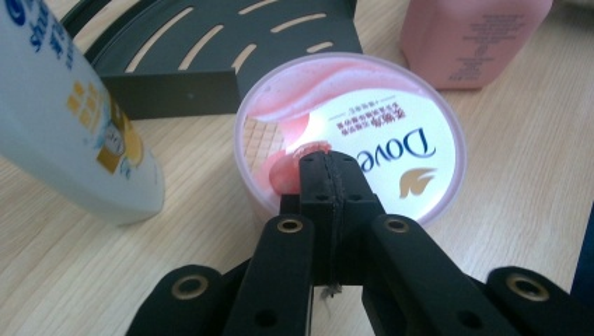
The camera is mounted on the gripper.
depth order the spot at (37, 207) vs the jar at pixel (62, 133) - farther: The spot at (37, 207)
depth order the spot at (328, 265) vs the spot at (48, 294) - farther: The spot at (48, 294)
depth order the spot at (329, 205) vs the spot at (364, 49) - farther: The spot at (364, 49)
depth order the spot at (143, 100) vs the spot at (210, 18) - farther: The spot at (210, 18)
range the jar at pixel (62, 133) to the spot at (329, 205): 9.6cm
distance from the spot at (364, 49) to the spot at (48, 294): 27.3cm
